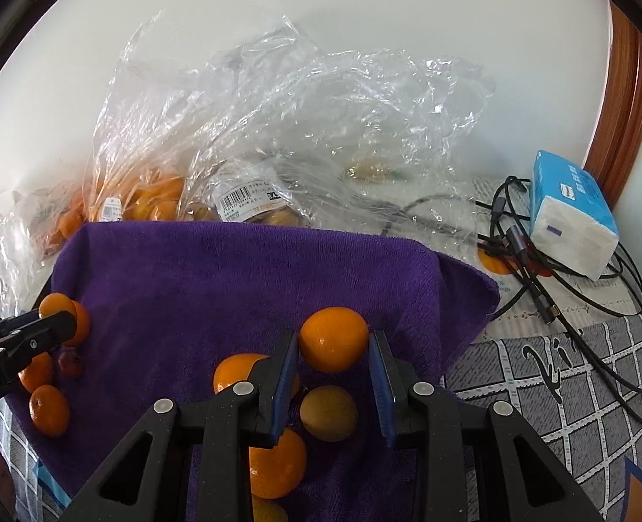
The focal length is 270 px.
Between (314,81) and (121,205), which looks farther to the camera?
(121,205)

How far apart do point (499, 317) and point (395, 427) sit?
0.424ft

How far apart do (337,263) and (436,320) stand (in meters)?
0.066

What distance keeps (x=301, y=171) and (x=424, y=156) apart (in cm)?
10.6

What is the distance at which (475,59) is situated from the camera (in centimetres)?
18.9

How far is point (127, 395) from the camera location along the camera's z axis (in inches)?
4.86

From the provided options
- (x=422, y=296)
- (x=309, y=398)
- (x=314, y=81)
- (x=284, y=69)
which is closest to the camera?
(x=309, y=398)

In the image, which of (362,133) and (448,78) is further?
(362,133)

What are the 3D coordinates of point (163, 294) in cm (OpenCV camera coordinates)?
(-12.0, 2.4, 17.8)

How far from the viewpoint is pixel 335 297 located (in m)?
0.160

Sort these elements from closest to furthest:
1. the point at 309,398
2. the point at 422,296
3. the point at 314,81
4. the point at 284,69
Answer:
the point at 309,398, the point at 422,296, the point at 314,81, the point at 284,69

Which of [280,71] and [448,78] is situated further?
[280,71]

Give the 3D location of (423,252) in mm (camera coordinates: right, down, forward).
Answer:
(57, -5, 142)

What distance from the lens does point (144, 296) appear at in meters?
0.178

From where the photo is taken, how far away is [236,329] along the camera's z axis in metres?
0.154

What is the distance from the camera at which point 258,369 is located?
0.089 metres

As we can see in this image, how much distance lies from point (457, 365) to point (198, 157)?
11.20 inches

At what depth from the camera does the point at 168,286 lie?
18.2 cm

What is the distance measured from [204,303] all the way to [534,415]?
22.1cm

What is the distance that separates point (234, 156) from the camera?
0.214m

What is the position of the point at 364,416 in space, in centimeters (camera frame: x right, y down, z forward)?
(2.0, 7.5, 11.2)

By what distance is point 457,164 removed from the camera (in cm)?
20.4

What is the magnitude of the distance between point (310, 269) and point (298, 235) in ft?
0.074
